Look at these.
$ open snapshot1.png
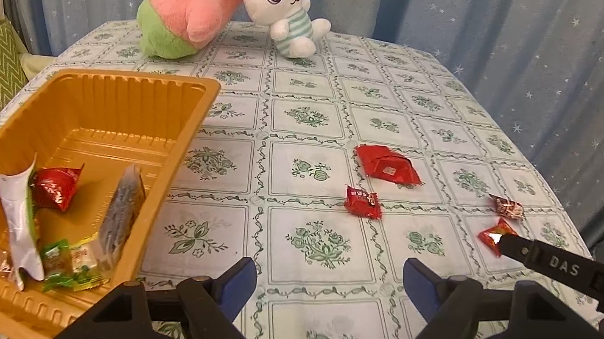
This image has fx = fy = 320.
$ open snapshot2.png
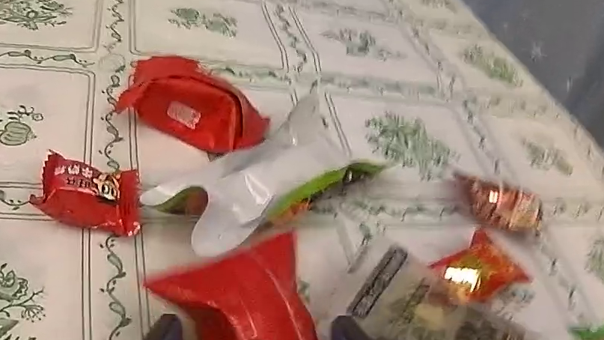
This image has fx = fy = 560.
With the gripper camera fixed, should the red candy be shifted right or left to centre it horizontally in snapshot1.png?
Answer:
left
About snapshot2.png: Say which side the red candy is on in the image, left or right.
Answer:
left
